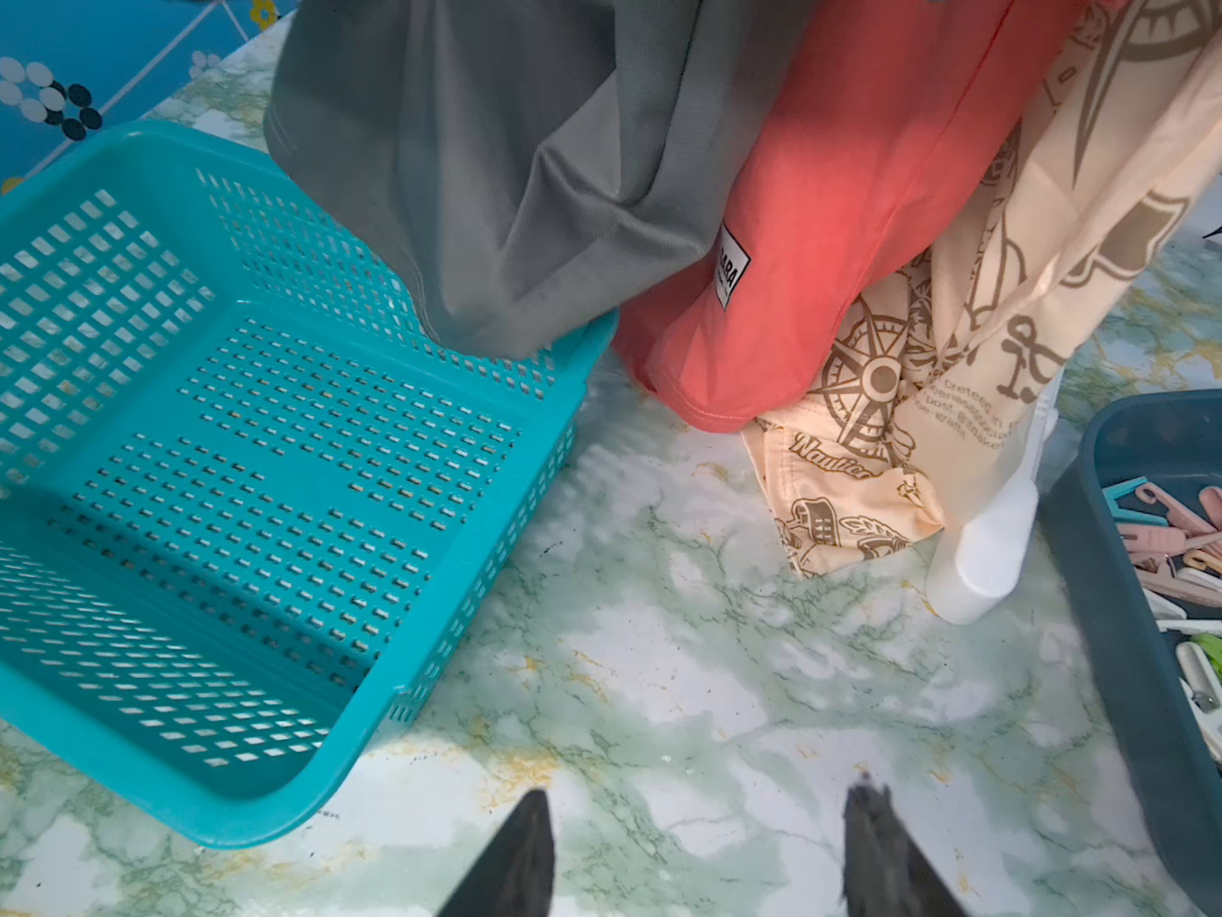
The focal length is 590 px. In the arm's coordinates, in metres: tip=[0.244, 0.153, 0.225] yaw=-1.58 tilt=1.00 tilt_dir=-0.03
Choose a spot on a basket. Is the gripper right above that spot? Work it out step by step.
Basket: pixel (171, 499)
Spot straight below the gripper: (672, 845)
Error right in the picture ≈ -0.303 m
Error up in the picture ≈ 0.166 m
Picture right, in the arm's axes = (cos(yaw), sin(yaw)) = (cos(-1.58), sin(-1.58)) = (-0.009, -1.000)
Picture up, in the arm's axes = (-sin(yaw), cos(yaw)) = (1.000, -0.009)
Move = error right × picture right + error up × picture up = -0.303 × (-0.009, -1.000) + 0.166 × (1.000, -0.009) = (0.169, 0.302) m
Target = tip + move = (0.244, 0.153) + (0.169, 0.302) = (0.413, 0.455) m
Length of the move = √(0.169² + 0.302²) = 0.346 m
Lined up (within 0.02 m)? 0.346 ≥ 0.02, so no
